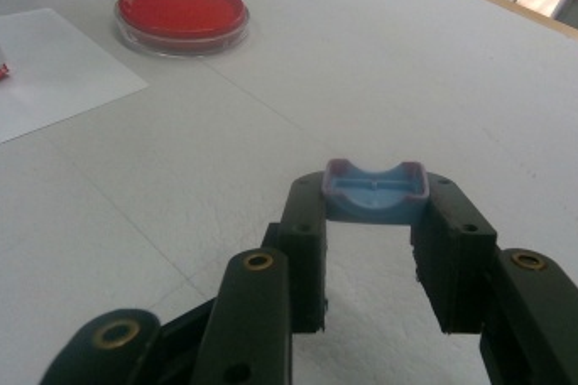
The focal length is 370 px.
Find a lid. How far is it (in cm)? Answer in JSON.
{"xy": [179, 9], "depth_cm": 23.2}
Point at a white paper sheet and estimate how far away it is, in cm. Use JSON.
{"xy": [68, 76], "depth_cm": 19.2}
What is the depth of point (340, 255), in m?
0.149
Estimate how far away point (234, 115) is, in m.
0.193
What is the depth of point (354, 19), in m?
0.293
